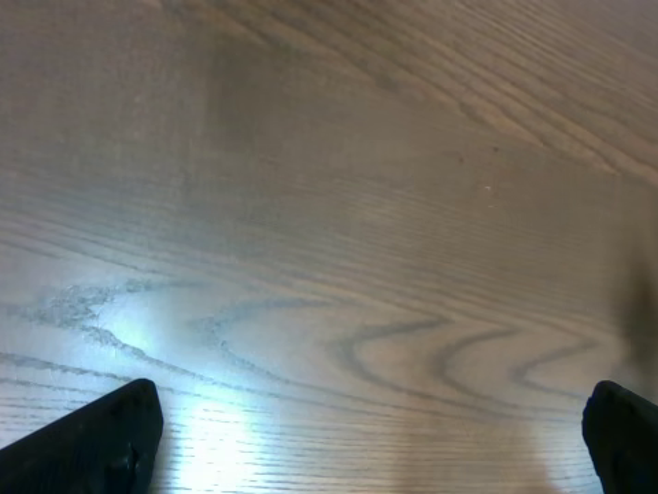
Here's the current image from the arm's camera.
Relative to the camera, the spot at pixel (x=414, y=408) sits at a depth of 41 cm.
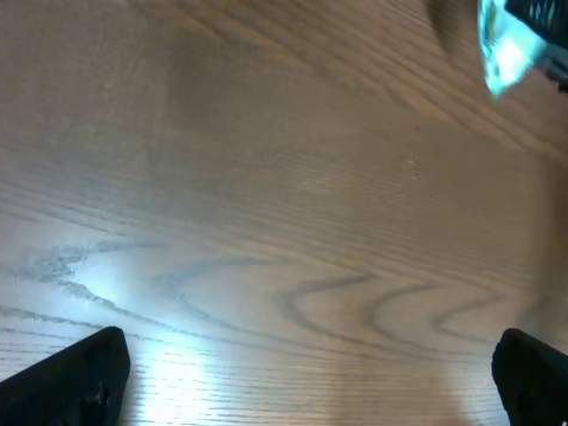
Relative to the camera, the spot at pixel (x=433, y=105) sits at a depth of 41 cm.
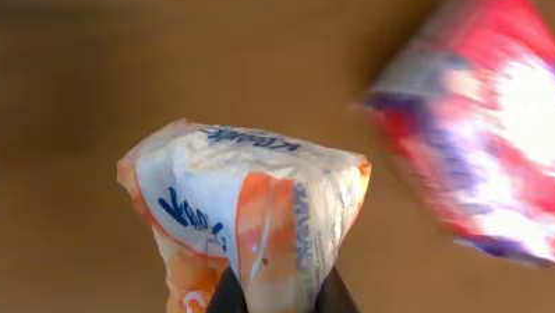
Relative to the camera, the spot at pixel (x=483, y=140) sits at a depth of 25 cm.
